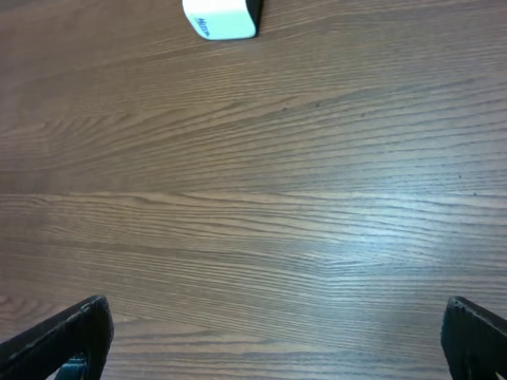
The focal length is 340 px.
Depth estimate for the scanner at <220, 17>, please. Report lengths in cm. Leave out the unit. 42.9
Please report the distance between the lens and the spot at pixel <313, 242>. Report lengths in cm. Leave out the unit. 37.4
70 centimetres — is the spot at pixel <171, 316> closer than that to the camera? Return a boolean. True
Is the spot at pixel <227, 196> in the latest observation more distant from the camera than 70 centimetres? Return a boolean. False
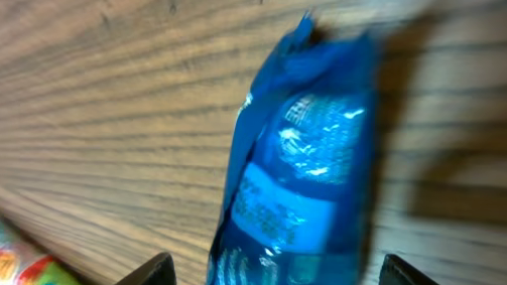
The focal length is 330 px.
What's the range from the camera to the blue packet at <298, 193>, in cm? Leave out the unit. 8.8
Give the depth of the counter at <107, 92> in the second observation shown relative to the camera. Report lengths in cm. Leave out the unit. 16.4
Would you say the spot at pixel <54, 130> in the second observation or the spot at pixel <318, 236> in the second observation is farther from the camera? spot at pixel <54, 130> in the second observation
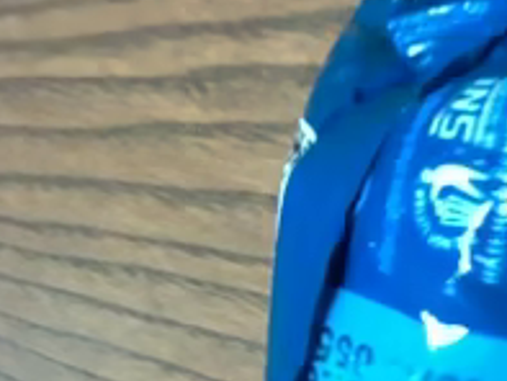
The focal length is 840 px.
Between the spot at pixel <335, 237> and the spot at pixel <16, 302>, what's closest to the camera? spot at pixel <335, 237>
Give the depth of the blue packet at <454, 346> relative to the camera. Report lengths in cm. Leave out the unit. 6.8
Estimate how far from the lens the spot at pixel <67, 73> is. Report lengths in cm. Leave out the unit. 17.2
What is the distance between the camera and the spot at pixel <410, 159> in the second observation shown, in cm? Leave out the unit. 9.9
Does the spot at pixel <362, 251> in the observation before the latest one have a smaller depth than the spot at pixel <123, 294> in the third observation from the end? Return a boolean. True
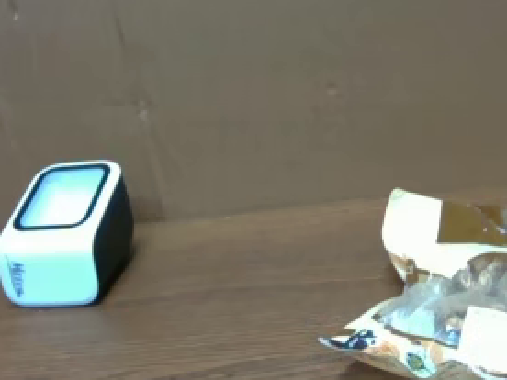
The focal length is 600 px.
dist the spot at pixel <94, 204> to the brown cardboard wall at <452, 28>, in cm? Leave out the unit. 37.1
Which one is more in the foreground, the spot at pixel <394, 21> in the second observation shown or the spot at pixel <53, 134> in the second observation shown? spot at pixel <394, 21> in the second observation shown
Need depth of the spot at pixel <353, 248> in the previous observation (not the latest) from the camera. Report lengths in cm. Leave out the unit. 7.4
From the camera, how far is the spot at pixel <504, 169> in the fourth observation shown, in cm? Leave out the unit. 61.2
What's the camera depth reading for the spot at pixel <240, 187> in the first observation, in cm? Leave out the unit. 42.3
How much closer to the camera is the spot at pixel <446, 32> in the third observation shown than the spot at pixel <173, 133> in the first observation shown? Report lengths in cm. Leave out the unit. 39.8
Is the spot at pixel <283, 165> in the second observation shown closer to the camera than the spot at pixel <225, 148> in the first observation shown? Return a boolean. True
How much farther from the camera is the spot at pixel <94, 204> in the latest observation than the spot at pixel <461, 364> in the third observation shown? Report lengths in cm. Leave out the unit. 46.3
